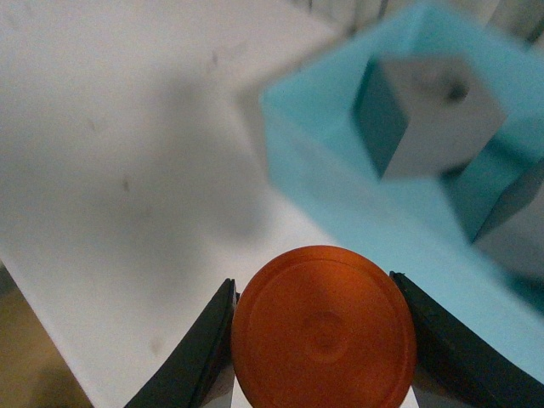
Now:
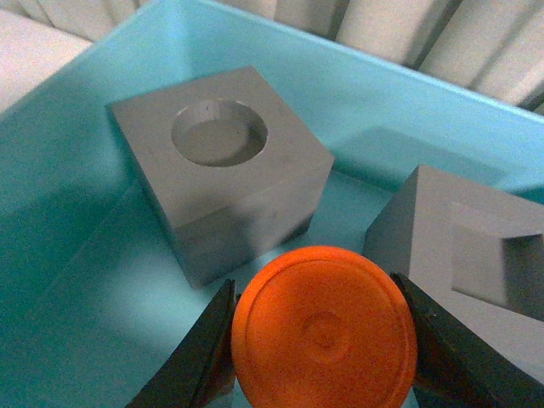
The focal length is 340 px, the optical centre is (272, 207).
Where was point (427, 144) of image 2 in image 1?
out of view
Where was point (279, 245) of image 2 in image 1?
[438, 176]
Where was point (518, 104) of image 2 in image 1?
out of view
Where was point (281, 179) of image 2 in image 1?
[471, 118]
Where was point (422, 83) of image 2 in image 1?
out of view
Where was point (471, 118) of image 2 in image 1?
out of view
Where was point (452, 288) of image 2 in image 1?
out of view
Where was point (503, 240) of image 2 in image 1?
out of view
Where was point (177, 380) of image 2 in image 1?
on the gripper
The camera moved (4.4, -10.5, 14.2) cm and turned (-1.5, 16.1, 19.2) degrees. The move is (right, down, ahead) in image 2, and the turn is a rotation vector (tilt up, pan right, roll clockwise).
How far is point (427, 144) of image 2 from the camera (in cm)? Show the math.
Match in image 1: out of view, so can't triangulate
Depth by eye ≈ 22.9 cm
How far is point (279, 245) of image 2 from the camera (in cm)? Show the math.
Match in image 1: (438, 176)
Lens distortion: small
With the camera's turn undone = (438, 176) rotated by (1.5, -16.1, -19.2) degrees = (315, 136)
Disparity in y = 136 - 245 = -109 px
Pixels from centre = 136 - 207 = -71 px
Depth = (focal length · move down - pixels from centre · move ahead) / disparity = (340 · (-10.5) - (-71) · 14.2) / (-109) = (-3570 - (-1008.2)) / (-109) = -2561.8 / (-109) = 23.5 cm
